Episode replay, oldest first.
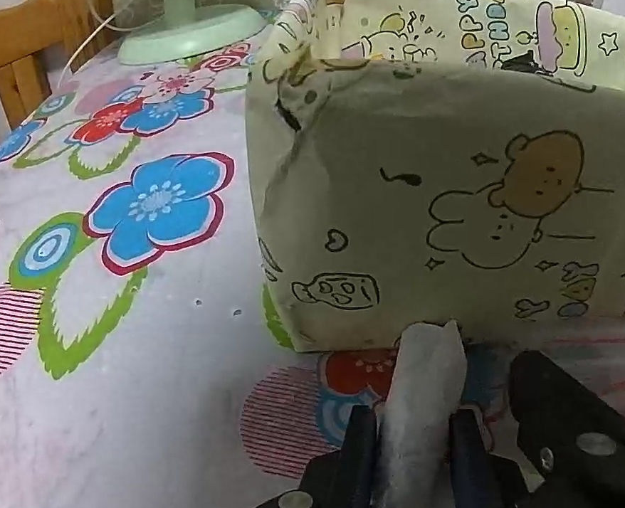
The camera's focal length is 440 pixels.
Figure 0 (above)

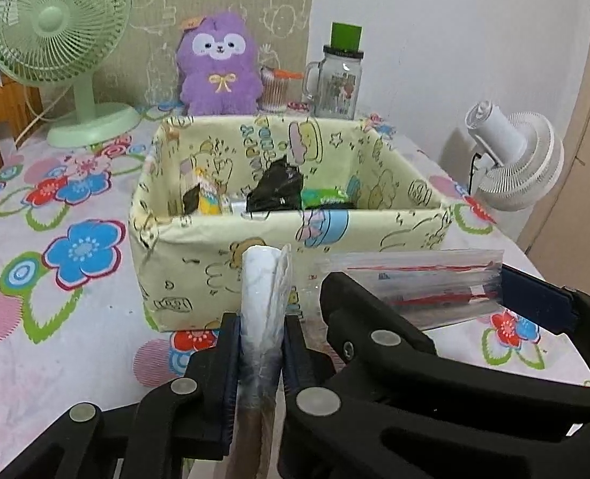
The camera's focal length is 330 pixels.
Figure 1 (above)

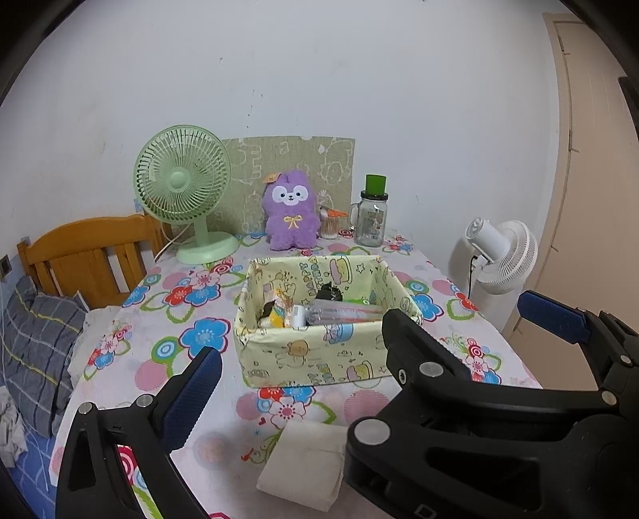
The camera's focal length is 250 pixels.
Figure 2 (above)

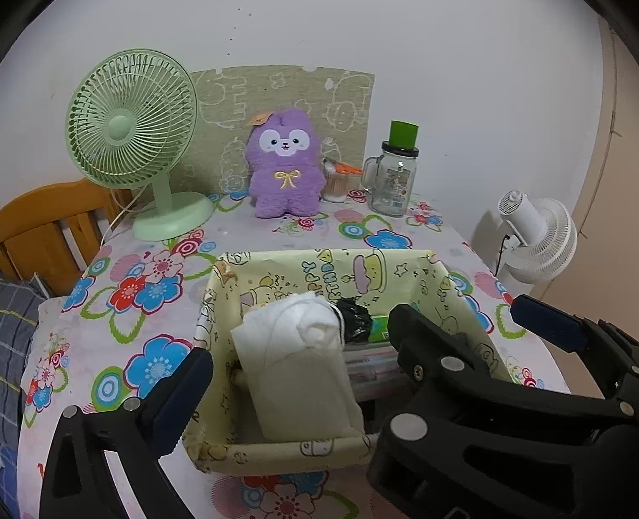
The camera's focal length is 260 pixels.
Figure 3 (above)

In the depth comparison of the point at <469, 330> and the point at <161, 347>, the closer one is the point at <469, 330>.
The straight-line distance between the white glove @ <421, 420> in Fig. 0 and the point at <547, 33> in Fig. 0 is 7.9 inches.
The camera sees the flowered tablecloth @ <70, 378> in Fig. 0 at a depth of 5.8 inches.
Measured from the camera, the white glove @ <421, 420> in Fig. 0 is 4.0 inches away.
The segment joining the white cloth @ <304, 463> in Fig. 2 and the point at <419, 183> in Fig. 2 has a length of 30.9 inches.
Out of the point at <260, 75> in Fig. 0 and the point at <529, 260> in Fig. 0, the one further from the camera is the point at <529, 260> in Fig. 0.
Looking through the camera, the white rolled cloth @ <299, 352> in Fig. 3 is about 4.9 inches away.
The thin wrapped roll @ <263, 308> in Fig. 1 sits 4.4 inches from the camera.
